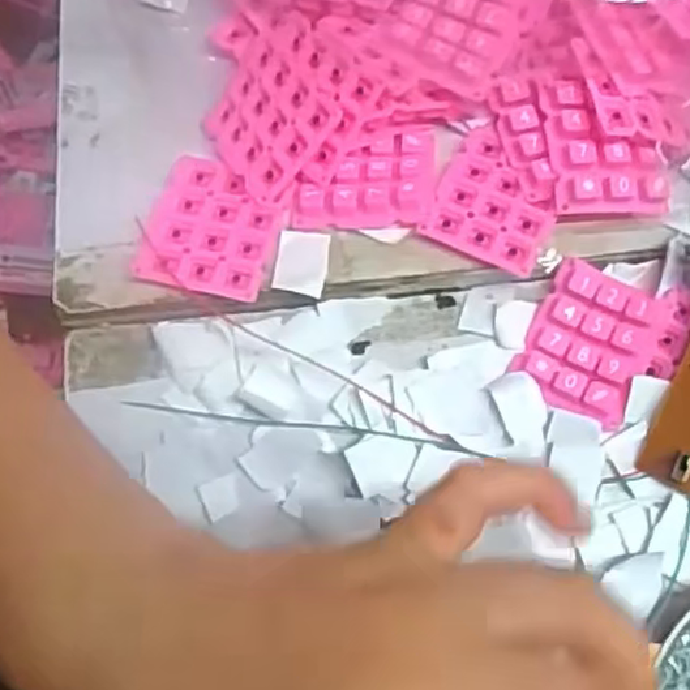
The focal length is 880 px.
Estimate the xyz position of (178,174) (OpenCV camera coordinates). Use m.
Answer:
(-0.068, -0.071, 0.379)

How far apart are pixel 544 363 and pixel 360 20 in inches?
6.44

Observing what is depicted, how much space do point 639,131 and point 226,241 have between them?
0.569ft

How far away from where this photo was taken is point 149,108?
420 mm

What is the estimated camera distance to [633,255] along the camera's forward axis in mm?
363

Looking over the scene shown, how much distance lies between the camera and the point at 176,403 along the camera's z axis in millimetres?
364

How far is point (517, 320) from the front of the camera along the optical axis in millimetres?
364

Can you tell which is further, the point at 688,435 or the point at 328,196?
the point at 328,196

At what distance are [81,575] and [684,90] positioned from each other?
0.296 meters

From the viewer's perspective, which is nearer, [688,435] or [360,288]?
[688,435]

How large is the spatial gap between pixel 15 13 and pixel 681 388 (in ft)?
3.499

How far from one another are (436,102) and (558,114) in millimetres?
53

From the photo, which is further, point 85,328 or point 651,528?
point 85,328

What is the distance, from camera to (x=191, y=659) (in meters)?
0.199

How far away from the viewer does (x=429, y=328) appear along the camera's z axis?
370mm

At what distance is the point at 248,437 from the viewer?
0.353 meters

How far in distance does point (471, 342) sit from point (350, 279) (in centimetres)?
5.7

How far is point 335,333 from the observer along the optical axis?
368 millimetres

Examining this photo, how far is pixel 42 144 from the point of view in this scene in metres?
0.981

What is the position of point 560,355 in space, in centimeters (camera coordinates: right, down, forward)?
(8.8, 0.4, 35.2)

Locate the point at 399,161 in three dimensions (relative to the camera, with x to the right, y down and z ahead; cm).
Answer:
(2.5, -7.8, 37.5)
